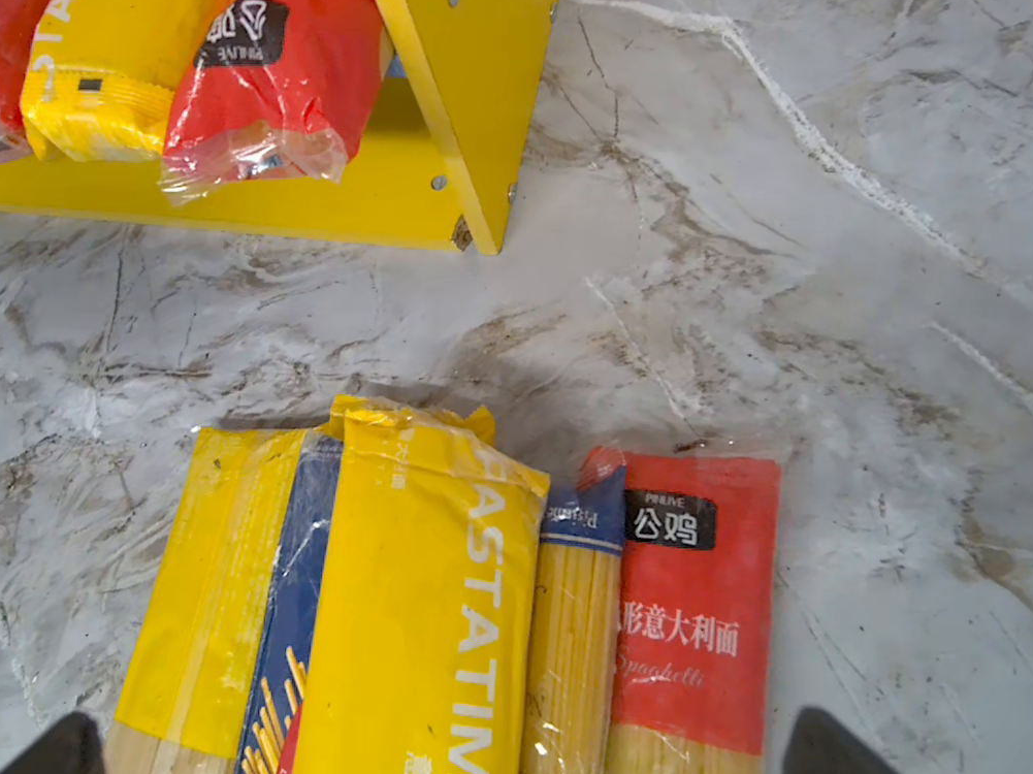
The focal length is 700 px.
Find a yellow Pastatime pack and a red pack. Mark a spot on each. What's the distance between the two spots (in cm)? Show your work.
Yellow Pastatime pack: at (409, 741), depth ~ 23.9 cm
Red pack: at (278, 92), depth ~ 23.7 cm
Offset in the image plane ~ 21.3 cm
Depth offset = 23.9 - 23.7 = 0.2 cm
Distance = sqrt(offset in the image plane**2 + depth offset**2) = sqrt(21.3**2 + 0.2**2) = 21.3 cm
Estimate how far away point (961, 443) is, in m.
0.298
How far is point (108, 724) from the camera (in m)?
0.357
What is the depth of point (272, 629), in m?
0.293
